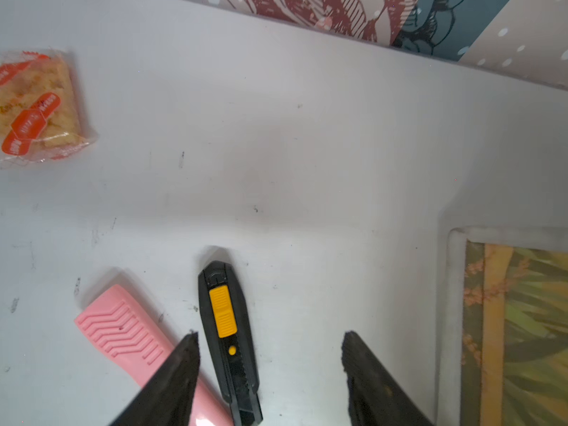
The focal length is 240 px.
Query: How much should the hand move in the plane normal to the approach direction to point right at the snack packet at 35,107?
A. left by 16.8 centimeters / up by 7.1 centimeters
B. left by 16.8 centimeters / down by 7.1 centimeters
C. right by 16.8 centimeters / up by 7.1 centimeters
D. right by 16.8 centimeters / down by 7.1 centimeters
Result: A.
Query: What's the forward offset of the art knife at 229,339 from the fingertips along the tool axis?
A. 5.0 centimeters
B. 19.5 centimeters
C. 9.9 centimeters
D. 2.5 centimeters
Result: A.
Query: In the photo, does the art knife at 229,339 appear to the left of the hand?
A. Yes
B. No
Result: A.
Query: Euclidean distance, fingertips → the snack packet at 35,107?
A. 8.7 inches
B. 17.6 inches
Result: A.
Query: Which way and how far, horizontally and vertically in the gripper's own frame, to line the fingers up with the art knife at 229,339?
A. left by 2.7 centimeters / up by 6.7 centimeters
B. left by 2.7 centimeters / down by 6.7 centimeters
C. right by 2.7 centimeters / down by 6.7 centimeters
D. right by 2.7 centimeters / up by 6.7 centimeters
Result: B.
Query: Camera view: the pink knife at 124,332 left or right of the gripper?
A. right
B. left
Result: B.
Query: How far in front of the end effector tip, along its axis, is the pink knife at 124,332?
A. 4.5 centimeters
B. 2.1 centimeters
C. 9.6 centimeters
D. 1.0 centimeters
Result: A.
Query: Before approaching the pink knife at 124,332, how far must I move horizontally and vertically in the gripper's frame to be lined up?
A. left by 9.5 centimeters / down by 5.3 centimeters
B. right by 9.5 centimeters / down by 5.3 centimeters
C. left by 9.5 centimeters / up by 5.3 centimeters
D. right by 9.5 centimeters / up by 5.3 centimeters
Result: A.
